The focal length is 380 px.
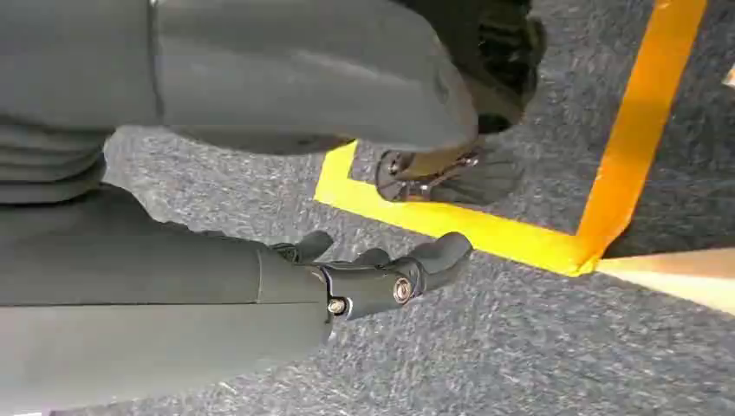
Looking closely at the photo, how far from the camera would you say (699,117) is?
0.520 meters

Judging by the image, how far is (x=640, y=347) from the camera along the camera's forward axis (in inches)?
20.42

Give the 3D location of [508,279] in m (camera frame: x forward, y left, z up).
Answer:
(0.592, -0.222, -0.109)

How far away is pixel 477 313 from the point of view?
60.4 cm

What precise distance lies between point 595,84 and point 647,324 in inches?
14.19

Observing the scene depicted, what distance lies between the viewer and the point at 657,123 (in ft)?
1.767

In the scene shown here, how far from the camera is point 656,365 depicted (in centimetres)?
51.0

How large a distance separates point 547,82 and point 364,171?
34.1 centimetres

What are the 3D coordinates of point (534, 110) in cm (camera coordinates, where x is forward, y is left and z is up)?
(60.1, -26.7, 16.1)

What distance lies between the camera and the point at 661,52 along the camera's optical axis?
1.792ft

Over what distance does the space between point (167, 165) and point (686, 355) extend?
105.1 cm

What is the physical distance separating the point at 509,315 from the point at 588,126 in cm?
31.5

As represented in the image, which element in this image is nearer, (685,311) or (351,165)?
(685,311)

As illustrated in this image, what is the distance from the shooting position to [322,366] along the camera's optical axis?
2.272 ft

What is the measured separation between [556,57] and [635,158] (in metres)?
0.199

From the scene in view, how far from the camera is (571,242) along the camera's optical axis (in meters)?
0.562

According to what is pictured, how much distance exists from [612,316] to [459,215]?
0.864ft

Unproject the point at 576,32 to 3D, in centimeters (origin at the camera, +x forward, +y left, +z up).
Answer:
(59.1, -33.2, 28.4)

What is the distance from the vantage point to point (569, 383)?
545 millimetres

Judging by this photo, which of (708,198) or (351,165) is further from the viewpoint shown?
(351,165)
